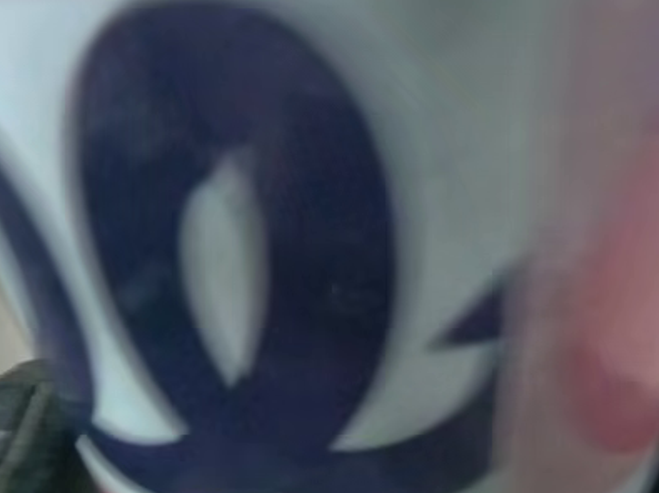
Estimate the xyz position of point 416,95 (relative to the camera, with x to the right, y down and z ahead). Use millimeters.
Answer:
(5, -9, 41)

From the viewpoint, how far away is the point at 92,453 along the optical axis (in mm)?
58

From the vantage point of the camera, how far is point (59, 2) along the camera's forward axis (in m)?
0.04

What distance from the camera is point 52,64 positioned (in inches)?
1.68

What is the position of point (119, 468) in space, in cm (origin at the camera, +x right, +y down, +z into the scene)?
(-1.9, 2.0, 5.6)

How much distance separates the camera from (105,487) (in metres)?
0.06

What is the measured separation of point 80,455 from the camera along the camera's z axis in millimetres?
64

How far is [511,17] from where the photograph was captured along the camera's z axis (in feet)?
0.13

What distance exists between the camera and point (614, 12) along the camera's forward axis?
1.67 inches

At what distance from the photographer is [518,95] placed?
4.2 cm

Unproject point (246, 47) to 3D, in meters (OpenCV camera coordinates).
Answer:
(-0.005, -0.012, 0.040)

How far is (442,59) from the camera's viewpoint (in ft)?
0.13
